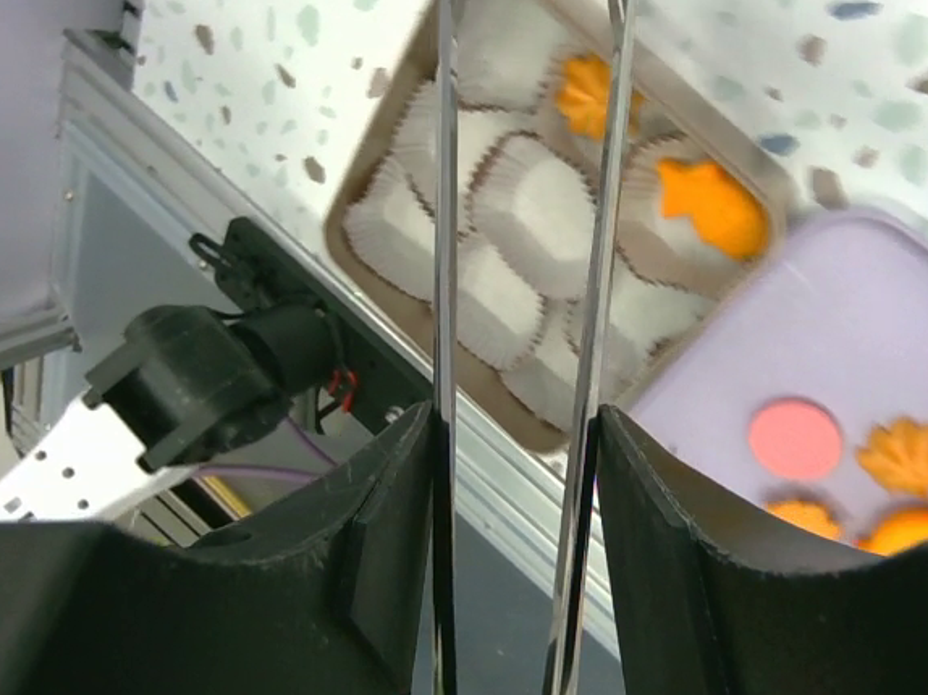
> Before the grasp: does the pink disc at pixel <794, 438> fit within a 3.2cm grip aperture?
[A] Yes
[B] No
B
